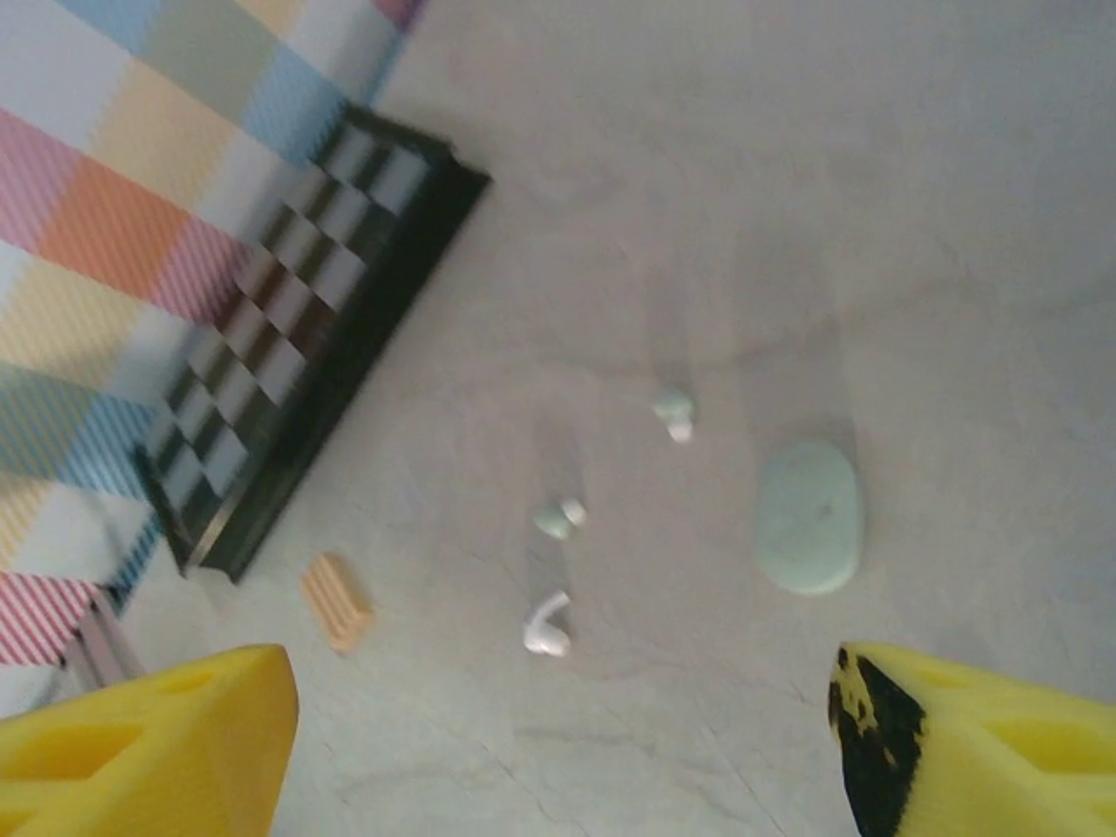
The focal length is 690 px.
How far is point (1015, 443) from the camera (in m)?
0.252
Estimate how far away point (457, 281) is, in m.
0.473
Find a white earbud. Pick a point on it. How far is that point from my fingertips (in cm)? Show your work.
Where the fingertips would meet: pixel (560, 679), depth ≈ 9.3 cm
White earbud: pixel (548, 640), depth ≈ 33.2 cm
Ahead = object depth - fingertip depth = 33.2 - 9.3 = 23.9 cm
Right of the fingertips ≈ -0.2 cm
Down from the fingertips ≈ 7.1 cm
Straight-line distance = sqrt(ahead^2 + right^2 + down^2) = sqrt(23.9^2 + (-0.2)^2 + 7.1^2) = 24.9 cm
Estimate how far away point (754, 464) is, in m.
0.309
